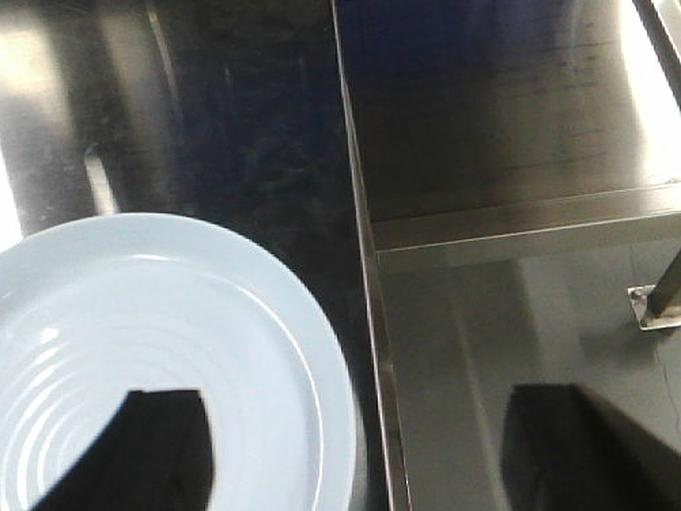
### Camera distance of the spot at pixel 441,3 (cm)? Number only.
95.7

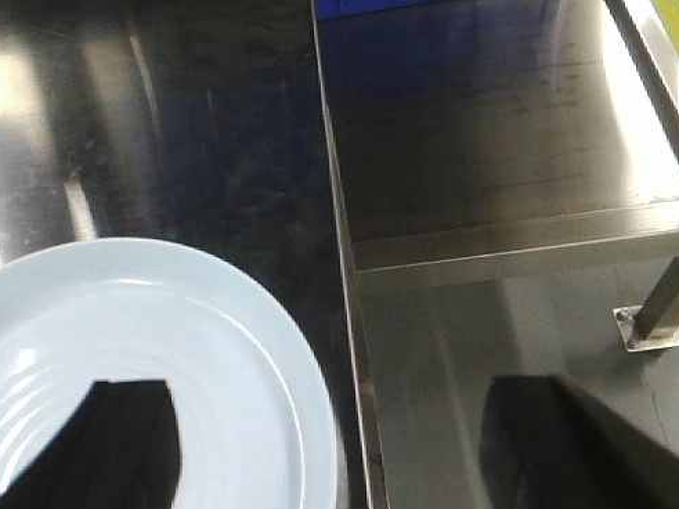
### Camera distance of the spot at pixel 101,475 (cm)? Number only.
9.0

